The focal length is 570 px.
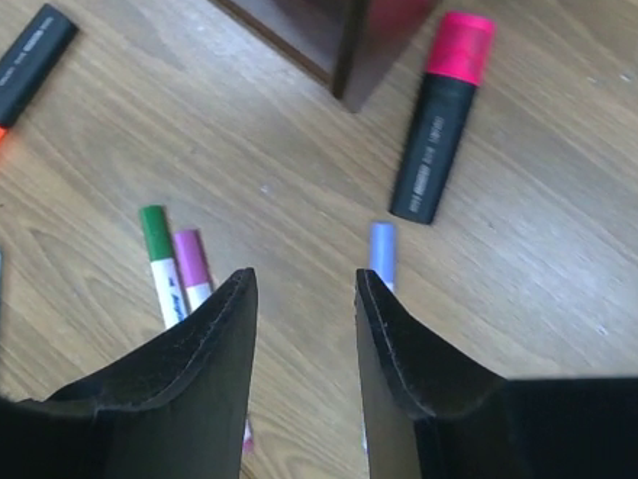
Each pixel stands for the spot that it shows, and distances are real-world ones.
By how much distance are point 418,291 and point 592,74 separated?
13.9cm

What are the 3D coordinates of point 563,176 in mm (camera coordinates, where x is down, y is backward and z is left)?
(-32, -281, -123)

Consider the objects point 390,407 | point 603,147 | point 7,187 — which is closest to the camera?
point 390,407

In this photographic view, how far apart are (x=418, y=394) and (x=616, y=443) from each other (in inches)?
1.61

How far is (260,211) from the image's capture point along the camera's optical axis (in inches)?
12.20

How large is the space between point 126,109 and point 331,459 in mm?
223

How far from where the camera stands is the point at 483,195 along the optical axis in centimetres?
28.9

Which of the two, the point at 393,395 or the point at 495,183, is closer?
the point at 393,395

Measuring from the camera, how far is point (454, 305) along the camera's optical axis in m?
0.294

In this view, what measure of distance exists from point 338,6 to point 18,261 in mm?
237

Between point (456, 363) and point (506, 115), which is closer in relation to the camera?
point (456, 363)

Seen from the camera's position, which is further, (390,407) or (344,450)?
(344,450)

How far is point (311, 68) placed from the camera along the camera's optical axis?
0.273 m

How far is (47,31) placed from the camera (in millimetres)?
314

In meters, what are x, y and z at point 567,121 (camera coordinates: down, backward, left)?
(-0.059, -0.280, -0.125)

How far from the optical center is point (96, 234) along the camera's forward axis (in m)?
0.328

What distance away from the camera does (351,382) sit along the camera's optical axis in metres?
0.305

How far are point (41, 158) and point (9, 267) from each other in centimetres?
6.7

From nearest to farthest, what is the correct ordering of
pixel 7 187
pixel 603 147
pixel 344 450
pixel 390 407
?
pixel 390 407 < pixel 603 147 < pixel 344 450 < pixel 7 187

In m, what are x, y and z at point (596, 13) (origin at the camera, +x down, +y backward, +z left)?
(-0.113, -0.274, -0.139)

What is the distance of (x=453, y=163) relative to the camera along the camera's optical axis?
283 millimetres

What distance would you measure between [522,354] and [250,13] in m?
0.214

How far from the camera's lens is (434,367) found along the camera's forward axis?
8.4 centimetres
